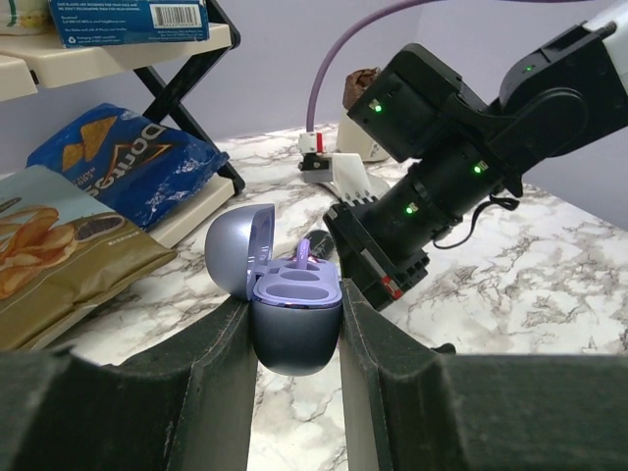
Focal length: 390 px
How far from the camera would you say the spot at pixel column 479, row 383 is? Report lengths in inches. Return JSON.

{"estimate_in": 1.3}

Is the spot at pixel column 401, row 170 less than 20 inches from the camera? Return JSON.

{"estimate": false}

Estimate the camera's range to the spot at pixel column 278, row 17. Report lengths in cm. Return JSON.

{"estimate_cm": 68.7}

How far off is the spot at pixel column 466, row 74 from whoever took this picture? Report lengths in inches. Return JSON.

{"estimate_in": 31.5}

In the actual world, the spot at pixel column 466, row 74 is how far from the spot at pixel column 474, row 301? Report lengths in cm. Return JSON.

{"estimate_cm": 56.8}

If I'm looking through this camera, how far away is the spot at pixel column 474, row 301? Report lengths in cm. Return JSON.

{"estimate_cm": 44.1}

